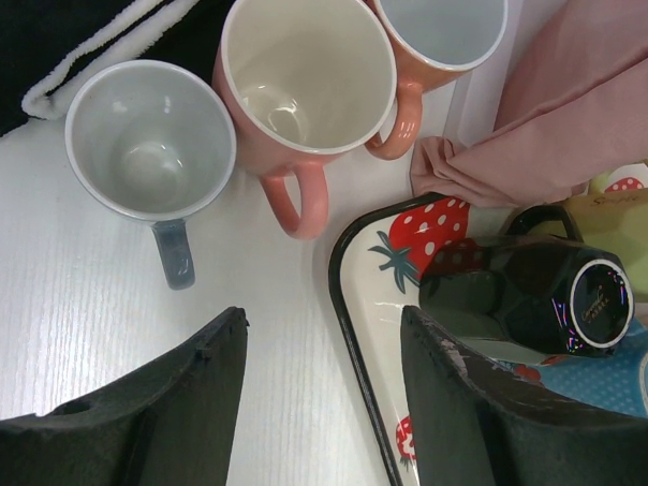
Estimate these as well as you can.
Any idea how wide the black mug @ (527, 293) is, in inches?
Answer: 4.9
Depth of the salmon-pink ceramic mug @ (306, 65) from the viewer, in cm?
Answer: 26.5
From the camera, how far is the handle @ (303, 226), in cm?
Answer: 22.2
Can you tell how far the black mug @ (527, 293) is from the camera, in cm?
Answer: 24.6
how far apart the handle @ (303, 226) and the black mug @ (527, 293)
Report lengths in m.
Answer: 0.125
